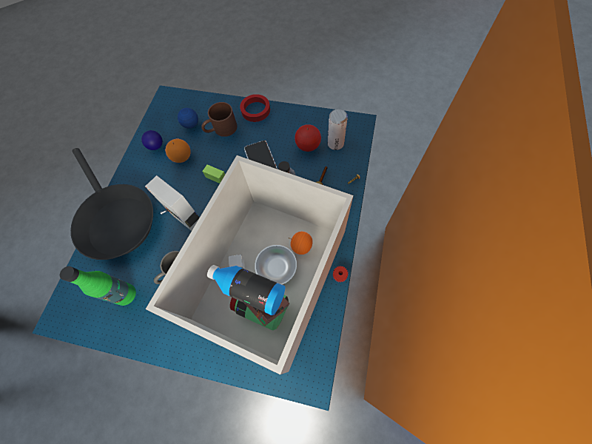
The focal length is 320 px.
Compared with the bottle located at x=100, y=286, the can located at x=337, y=129 is farther from the lens by 200 millimeters.
The photo places point x=402, y=61 at a depth of 2447 millimeters.
Between the bottle located at x=100, y=286 and point x=251, y=325, the distance is 370 millimeters.
Along the camera's viewing axis, the block located at x=213, y=174 is 991 millimeters out.
